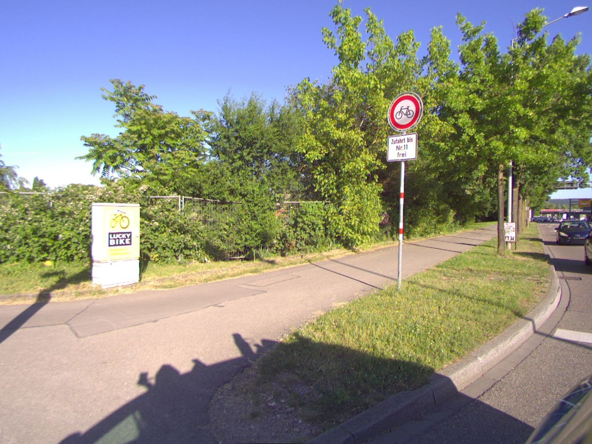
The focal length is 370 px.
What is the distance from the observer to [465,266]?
1057 centimetres

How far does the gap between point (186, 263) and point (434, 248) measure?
10714 mm

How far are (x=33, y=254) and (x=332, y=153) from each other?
9.81 meters

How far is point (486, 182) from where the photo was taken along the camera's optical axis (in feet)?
67.2

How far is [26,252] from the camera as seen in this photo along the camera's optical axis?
29.5 ft

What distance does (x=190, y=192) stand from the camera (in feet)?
36.9

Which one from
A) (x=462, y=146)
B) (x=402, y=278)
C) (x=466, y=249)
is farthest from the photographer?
(x=466, y=249)

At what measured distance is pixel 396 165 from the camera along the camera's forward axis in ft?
55.6

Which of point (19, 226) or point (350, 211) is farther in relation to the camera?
point (350, 211)

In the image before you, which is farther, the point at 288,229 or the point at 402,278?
the point at 288,229

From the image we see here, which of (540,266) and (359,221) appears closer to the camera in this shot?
(540,266)

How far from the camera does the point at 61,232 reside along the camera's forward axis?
9.38 m

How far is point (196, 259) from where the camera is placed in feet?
35.0

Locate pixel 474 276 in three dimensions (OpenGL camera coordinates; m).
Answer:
(4.06, -1.20, -8.64)

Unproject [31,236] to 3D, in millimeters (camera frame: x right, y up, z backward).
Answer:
(-6604, -359, -8817)

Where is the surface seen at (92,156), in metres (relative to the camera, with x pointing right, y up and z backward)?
(-6.20, 1.92, -10.84)

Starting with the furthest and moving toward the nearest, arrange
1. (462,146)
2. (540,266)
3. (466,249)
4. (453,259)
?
1. (466,249)
2. (462,146)
3. (453,259)
4. (540,266)

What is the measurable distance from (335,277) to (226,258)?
419 centimetres

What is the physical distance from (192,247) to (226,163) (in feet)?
14.8

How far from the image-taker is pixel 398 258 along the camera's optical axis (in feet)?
39.9

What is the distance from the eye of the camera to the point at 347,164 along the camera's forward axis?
13183 millimetres

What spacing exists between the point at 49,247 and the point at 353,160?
9.27m

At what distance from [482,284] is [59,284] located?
798 cm
